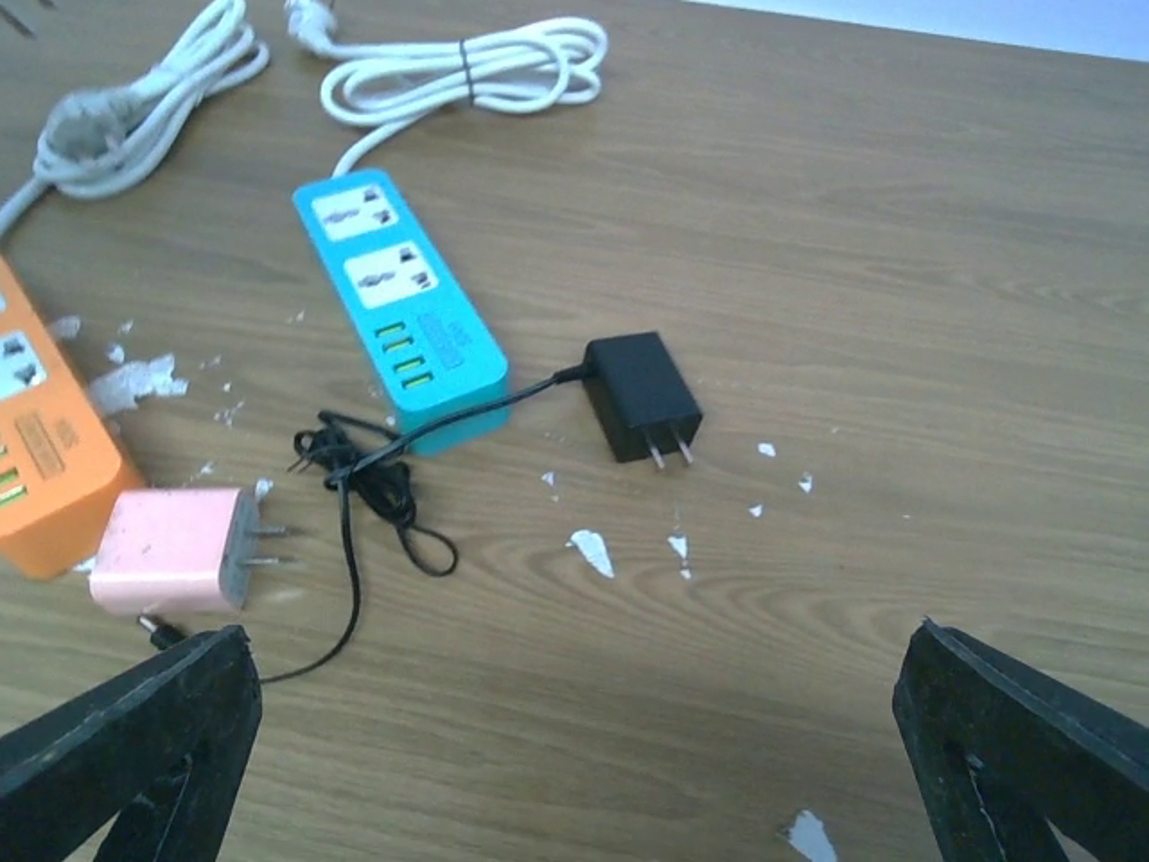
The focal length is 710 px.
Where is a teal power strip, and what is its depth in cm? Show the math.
Position in the image: (437, 358)
Opposite edges: (350, 316), (449, 269)
Apparent size = √((449 − 350)² + (316 − 269)²) = 110 px
Physical size ≈ 4.9 cm
Distance from the camera = focal length × physical size / apparent size = 710 × 4.9 / 110 = 31.6 cm
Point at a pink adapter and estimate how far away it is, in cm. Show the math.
Position in the image: (176, 548)
Opposite edges: (188, 489), (188, 611)
Apparent size = 611 − 489 = 122 px
Physical size ≈ 4.3 cm
Distance from the camera = focal length × physical size / apparent size = 710 × 4.3 / 122 = 25.0 cm
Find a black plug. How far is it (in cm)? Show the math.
Position in the image: (649, 412)
Opposite edges: (616, 338), (666, 454)
Apparent size = √((666 − 616)² + (454 − 338)²) = 126 px
Physical size ≈ 5.4 cm
Distance from the camera = focal length × physical size / apparent size = 710 × 5.4 / 126 = 30.4 cm
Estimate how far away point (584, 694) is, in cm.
24.2
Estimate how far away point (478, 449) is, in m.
0.299
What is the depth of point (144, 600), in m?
0.236
